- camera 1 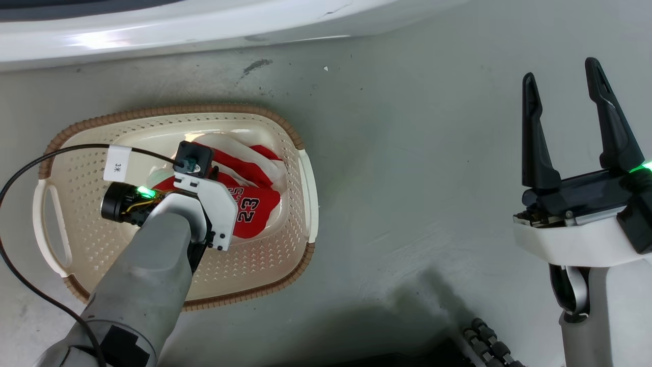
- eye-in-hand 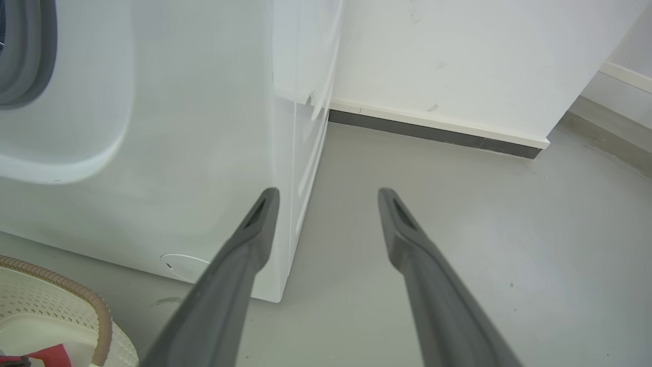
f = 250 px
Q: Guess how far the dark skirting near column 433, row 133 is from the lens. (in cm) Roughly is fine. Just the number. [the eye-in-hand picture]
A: 80
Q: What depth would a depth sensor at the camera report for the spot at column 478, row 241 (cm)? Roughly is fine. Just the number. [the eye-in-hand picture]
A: 56
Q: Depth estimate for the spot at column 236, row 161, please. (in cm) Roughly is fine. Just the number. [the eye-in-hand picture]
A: 18
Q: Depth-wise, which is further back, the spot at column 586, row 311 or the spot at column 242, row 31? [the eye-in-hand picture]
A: spot at column 586, row 311
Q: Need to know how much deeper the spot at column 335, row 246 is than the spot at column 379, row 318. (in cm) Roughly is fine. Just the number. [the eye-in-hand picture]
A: 9
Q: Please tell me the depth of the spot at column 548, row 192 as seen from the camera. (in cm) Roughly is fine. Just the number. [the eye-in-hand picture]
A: 71
